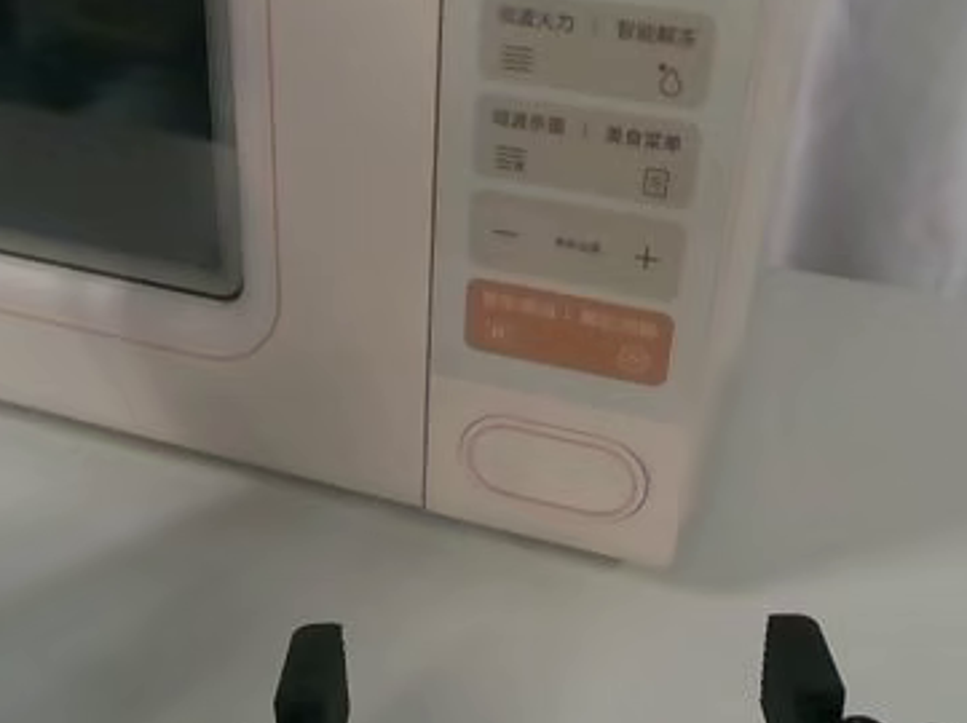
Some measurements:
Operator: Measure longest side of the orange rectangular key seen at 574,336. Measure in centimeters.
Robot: roughly 5.7 centimeters
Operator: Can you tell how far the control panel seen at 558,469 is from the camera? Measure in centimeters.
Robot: roughly 31.4 centimeters
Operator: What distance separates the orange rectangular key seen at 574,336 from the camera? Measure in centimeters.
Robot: roughly 29.2 centimeters
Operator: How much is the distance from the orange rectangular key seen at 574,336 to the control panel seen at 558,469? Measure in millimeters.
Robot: roughly 46 millimeters
